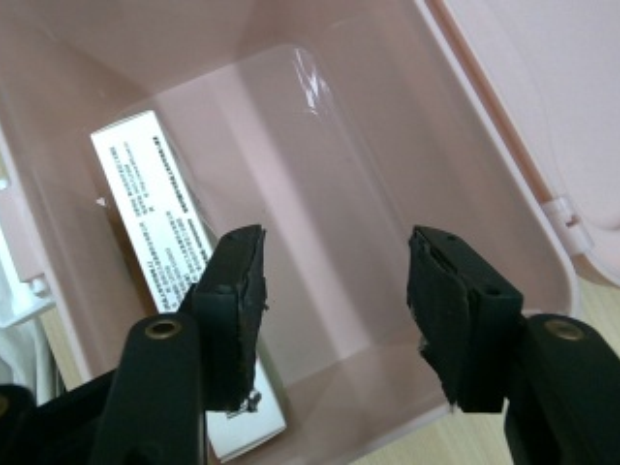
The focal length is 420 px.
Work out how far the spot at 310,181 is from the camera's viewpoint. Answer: I'd say 10.7 in.
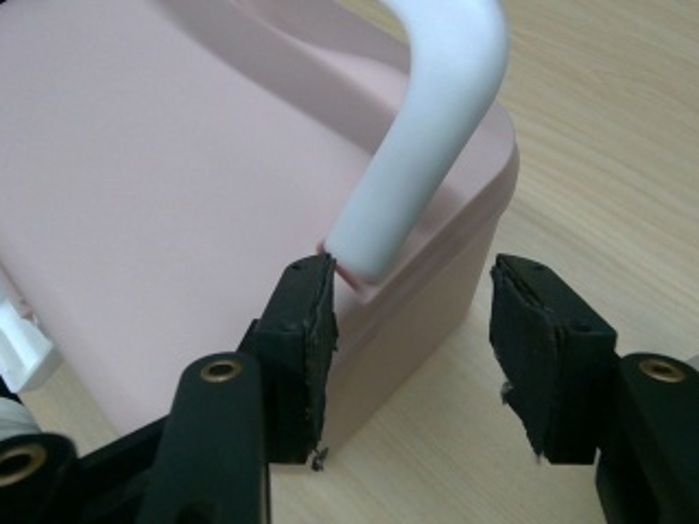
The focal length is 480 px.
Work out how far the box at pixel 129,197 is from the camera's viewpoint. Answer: I'd say 6.1 in.
